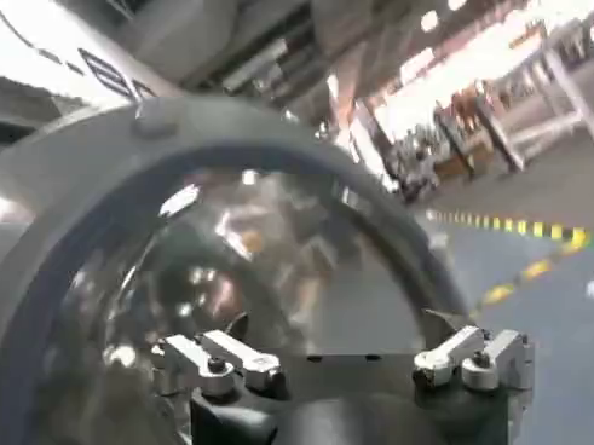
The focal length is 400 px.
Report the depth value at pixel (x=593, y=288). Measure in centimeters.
The camera is 123.4 centimeters from pixel (x=593, y=288).
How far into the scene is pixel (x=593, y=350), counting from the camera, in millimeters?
Estimated at 992 millimeters.
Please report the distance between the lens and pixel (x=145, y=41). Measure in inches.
179.0 inches from the camera.
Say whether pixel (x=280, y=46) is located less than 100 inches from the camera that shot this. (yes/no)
no
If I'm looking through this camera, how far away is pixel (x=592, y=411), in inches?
Close to 32.6 inches.
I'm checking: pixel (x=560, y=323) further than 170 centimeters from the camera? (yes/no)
no
